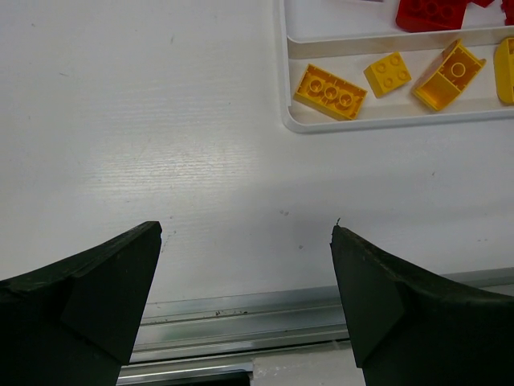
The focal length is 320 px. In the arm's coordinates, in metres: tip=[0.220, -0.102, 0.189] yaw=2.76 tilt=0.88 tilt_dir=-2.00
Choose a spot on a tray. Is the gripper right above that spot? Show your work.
Tray: at (334, 47)
Spot straight below the gripper: (243, 211)
Offset right in the picture ~ 0.088 m
Offset up in the picture ~ 0.160 m
Picture right, in the arm's axes = (cos(yaw), sin(yaw)) = (cos(2.76), sin(2.76)) = (-0.928, 0.372)
Picture up, in the arm's axes = (-sin(yaw), cos(yaw)) = (-0.372, -0.928)
Move = offset right * picture right + offset up * picture up = 0.088 * (-0.928, 0.372) + 0.160 * (-0.372, -0.928) = (-0.141, -0.116) m
New position = tip + move = (0.220, -0.102) + (-0.141, -0.116) = (0.079, -0.218) m
Length of the move = sqrt((-0.141)**2 + (-0.116)**2) = 0.183 m
Lined up (within 0.02 m)? 0.183 >= 0.02, so no
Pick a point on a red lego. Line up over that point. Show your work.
Red lego: at (418, 15)
Spot straight below the gripper: (243, 211)
Offset right in the picture ~ 0.171 m
Offset up in the picture ~ 0.192 m
Picture right, in the arm's axes = (cos(yaw), sin(yaw)) = (cos(2.76), sin(2.76)) = (-0.928, 0.372)
Picture up, in the arm's axes = (-sin(yaw), cos(yaw)) = (-0.372, -0.928)
Move = offset right * picture right + offset up * picture up = 0.171 * (-0.928, 0.372) + 0.192 * (-0.372, -0.928) = (-0.230, -0.115) m
New position = tip + move = (0.220, -0.102) + (-0.230, -0.115) = (-0.010, -0.217) m
Length of the move = sqrt((-0.230)**2 + (-0.115)**2) = 0.257 m
Lined up already (within 0.02 m)? 0.257 >= 0.02, so no
